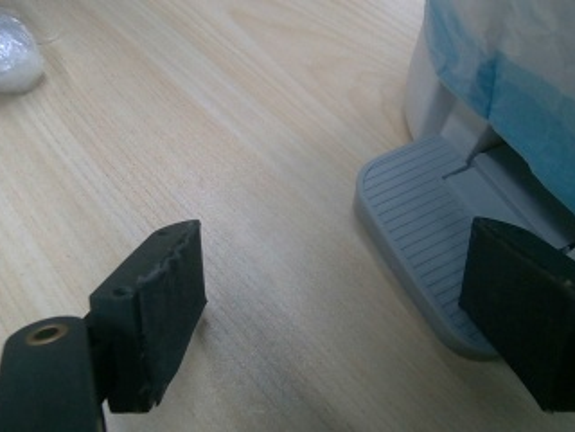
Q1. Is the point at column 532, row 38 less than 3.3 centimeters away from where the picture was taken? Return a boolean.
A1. false

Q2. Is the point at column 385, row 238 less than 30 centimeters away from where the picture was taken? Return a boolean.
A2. true

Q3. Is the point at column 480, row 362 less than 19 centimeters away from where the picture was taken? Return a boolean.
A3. true

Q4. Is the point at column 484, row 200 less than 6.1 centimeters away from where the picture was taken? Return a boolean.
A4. false

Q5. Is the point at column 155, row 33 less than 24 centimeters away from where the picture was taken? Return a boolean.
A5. true

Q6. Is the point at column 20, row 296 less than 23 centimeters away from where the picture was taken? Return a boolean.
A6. true

